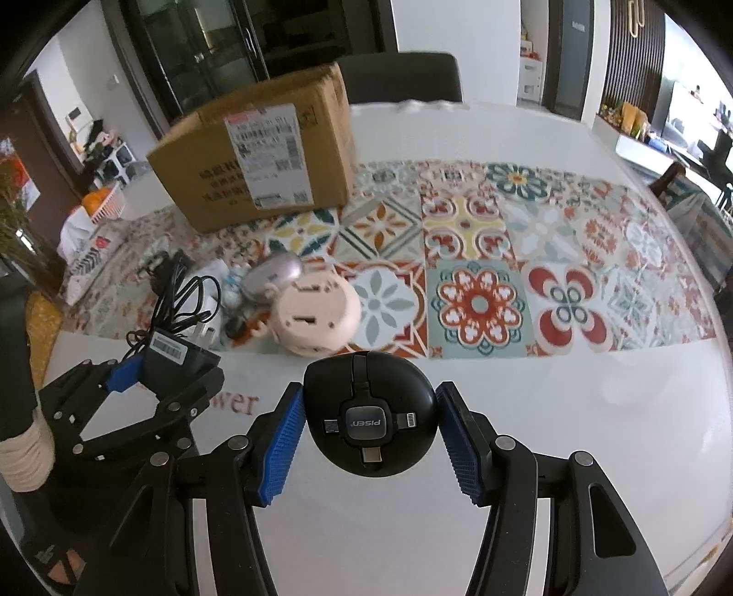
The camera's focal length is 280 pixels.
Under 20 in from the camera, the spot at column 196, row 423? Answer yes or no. Yes.
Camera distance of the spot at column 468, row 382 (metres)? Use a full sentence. The spot at column 468, row 382 is at a depth of 0.202 m.
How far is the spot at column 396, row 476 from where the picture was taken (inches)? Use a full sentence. The spot at column 396, row 476 lies at roughly 6.9 in from the camera.
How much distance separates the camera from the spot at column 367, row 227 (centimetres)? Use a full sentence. The depth of the spot at column 367, row 227 is 29.8 cm.
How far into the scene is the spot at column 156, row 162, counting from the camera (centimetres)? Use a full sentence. The camera is separated from the spot at column 156, row 162 by 23.1 cm.
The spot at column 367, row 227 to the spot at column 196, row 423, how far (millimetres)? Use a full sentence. Going straight from the spot at column 367, row 227 to the spot at column 196, row 423 covers 266 mm.
